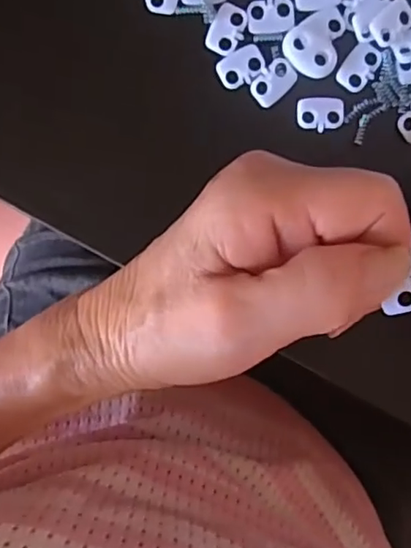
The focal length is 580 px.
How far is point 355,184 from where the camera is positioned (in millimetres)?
169

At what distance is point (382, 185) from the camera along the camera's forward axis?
0.565 ft

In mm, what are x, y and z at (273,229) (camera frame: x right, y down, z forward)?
(20, -13, 167)

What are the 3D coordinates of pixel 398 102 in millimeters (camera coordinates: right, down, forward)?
(78, -69, 235)

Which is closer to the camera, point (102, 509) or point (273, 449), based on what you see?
point (102, 509)

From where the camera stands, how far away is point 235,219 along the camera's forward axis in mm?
168

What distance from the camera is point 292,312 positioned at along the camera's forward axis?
15.9cm

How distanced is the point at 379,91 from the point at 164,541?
0.193 metres

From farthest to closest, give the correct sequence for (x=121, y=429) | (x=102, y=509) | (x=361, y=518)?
1. (x=361, y=518)
2. (x=121, y=429)
3. (x=102, y=509)

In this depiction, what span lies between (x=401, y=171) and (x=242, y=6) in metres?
0.092

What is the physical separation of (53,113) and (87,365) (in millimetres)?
278

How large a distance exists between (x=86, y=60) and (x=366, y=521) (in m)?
0.363

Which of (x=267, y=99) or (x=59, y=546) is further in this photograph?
(x=267, y=99)

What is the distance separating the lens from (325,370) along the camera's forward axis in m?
0.407

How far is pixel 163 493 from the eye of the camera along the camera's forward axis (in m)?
0.249

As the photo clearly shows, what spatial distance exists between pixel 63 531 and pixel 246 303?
108 millimetres

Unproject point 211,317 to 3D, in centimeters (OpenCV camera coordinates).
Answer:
(0.2, 1.2, 16.5)

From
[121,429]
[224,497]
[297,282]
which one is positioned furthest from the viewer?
[121,429]

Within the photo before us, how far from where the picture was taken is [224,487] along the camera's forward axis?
26.8 centimetres

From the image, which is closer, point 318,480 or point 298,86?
point 298,86

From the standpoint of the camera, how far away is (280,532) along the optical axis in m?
0.262

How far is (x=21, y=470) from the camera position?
0.887ft

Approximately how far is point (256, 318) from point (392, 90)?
0.130 meters
